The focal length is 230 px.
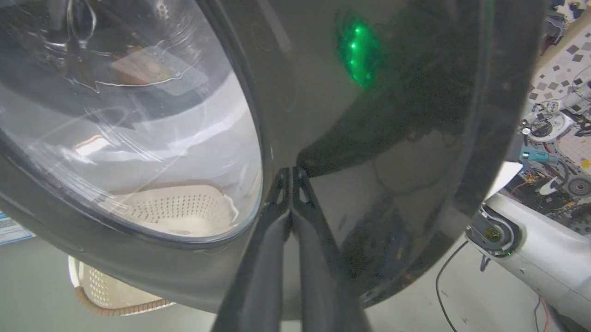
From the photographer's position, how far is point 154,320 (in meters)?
0.453

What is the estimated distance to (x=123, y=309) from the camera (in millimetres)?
339

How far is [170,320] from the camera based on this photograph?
1.524 ft

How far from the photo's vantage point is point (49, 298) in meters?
0.401

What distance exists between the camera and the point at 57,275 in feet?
1.399

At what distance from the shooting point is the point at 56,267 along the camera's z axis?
434 mm

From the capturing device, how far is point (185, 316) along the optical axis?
479mm
